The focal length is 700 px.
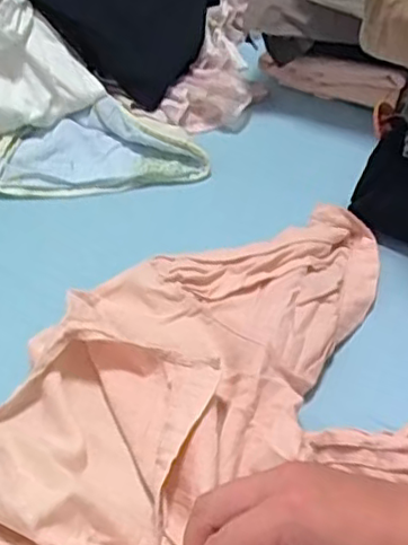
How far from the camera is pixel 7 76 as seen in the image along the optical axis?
737 mm

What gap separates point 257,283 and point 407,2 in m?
0.231

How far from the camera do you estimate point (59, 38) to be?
0.749m

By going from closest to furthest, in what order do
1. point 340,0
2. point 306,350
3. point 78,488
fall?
1. point 78,488
2. point 306,350
3. point 340,0

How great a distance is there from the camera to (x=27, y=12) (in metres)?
0.737

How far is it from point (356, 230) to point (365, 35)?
158mm

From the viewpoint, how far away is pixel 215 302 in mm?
550

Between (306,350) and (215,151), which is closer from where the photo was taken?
(306,350)

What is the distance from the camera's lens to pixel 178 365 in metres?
0.494

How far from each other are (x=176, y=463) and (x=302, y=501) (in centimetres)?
10.5

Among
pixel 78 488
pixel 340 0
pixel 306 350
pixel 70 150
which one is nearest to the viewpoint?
pixel 78 488

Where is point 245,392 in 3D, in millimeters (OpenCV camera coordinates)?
(27, 80, 466)

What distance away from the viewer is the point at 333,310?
524 millimetres

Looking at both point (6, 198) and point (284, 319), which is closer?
point (284, 319)

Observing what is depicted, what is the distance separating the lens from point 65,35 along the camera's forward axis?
2.465 ft

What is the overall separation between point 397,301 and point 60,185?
1.131 ft

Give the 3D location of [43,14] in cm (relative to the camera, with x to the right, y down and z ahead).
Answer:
(-17.1, -27.5, 74.5)

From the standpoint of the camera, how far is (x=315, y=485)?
0.351 metres

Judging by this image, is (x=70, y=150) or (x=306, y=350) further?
(x=70, y=150)

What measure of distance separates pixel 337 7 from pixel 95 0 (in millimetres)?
272

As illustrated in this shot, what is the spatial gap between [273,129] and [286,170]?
47mm

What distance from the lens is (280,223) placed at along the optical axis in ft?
2.560

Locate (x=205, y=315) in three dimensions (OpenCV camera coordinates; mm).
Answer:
(1, 34, 549)
